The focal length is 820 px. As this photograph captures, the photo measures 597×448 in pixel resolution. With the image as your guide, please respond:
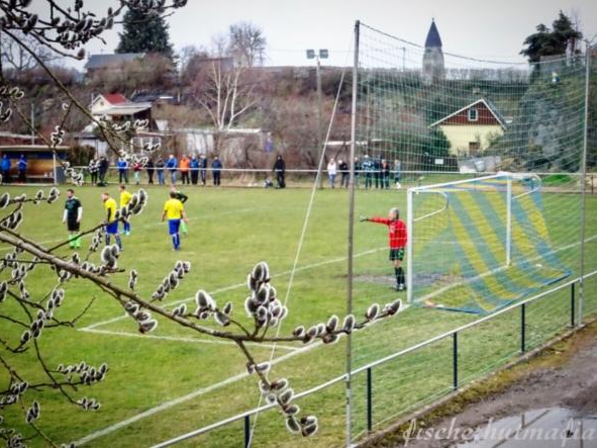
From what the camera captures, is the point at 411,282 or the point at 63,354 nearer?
the point at 63,354

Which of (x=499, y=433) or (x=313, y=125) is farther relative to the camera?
(x=313, y=125)

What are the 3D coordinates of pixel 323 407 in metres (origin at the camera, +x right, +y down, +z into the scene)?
(0.34, 2.47, 11.12)

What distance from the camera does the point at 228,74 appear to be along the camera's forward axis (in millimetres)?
57997

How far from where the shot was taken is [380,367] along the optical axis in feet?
41.8

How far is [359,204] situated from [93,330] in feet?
66.5

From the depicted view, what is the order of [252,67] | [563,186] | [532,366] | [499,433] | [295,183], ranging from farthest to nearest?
[252,67], [295,183], [563,186], [532,366], [499,433]

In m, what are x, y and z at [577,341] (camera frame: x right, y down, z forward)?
(4.91, 2.06, 14.51)

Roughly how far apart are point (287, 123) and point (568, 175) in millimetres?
31608

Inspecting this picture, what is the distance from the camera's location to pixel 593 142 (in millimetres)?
20364

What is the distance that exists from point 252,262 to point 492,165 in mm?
8041

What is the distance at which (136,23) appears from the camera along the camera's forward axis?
5343 millimetres

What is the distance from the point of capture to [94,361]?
44.2ft

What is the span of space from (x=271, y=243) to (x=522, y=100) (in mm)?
10984

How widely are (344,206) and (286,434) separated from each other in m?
25.7

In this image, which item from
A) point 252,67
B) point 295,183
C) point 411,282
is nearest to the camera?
point 411,282

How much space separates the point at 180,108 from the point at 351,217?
162ft

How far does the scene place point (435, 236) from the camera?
20.7 metres

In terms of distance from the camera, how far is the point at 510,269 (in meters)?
20.1

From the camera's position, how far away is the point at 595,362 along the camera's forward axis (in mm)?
13276

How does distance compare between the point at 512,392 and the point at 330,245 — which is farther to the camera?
the point at 330,245

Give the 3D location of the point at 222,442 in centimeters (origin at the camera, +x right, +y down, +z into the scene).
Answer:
(-91, 261, 985)

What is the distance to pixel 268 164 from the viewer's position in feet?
162
